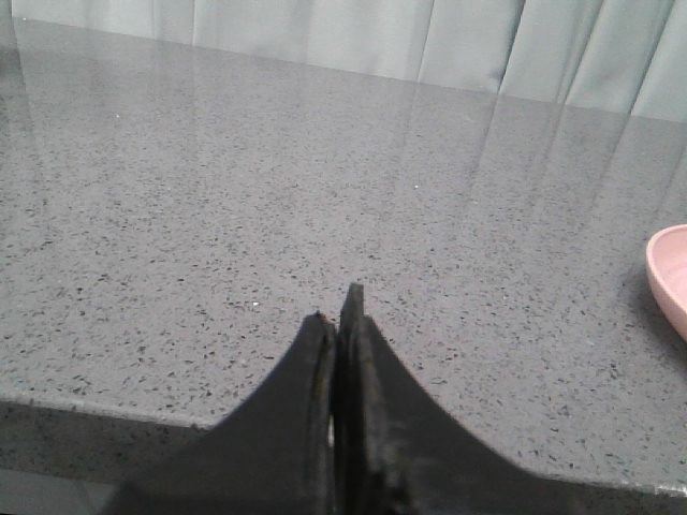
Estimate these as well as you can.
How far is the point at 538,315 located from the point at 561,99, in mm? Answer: 578 millimetres.
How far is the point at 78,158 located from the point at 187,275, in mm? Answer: 160 millimetres.
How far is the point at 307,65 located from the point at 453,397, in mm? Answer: 611 millimetres.
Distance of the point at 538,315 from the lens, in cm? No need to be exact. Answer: 27 centimetres.
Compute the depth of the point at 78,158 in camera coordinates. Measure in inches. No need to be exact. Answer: 14 inches.
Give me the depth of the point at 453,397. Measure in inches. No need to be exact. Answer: 8 inches.
